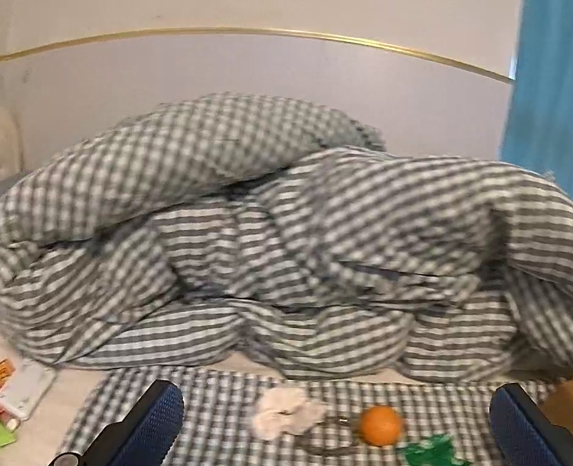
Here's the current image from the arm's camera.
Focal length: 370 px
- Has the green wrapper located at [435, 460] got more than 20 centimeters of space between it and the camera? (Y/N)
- Y
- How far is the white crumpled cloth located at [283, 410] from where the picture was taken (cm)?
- 42.6 centimeters
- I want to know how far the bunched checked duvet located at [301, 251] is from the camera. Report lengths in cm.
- 50.2 centimeters
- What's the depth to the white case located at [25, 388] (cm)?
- 41.6 centimeters
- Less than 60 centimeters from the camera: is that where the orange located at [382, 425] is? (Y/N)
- Y
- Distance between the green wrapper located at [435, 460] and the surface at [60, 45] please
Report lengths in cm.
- 169.8 centimeters
